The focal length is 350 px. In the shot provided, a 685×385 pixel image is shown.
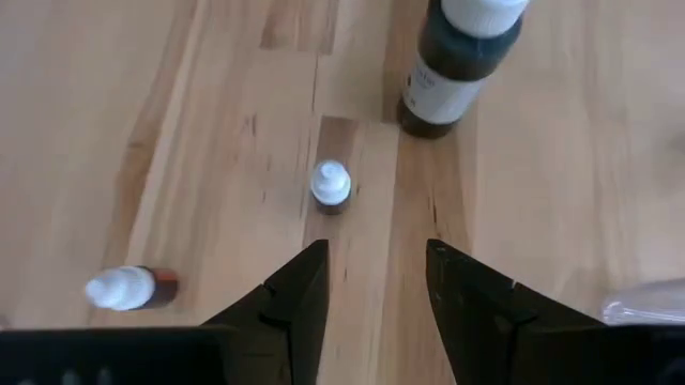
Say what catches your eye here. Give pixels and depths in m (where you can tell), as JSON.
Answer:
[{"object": "tipped white-capped bottle", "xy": [127, 288], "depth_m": 0.137}, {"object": "white cap", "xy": [485, 13]}]

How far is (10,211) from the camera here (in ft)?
0.59

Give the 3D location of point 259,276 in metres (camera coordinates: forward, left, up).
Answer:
(0.173, 0.043, -0.041)

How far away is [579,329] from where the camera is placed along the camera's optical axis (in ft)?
0.15

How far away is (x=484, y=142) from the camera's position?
0.637 feet

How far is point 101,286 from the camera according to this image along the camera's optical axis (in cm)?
13.2

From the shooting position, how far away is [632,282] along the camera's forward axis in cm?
17.6

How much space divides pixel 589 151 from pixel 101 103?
0.908 ft

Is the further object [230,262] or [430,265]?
[230,262]

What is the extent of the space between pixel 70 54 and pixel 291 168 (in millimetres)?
151

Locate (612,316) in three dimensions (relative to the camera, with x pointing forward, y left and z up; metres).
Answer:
(0.172, -0.133, -0.061)

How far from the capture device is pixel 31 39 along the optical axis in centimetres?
20.5

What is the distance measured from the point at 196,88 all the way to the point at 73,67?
0.07 metres

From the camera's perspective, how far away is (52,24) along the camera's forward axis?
20.8 cm

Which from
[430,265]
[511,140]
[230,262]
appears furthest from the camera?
[511,140]

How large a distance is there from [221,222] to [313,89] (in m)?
0.09

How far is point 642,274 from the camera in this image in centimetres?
17.7
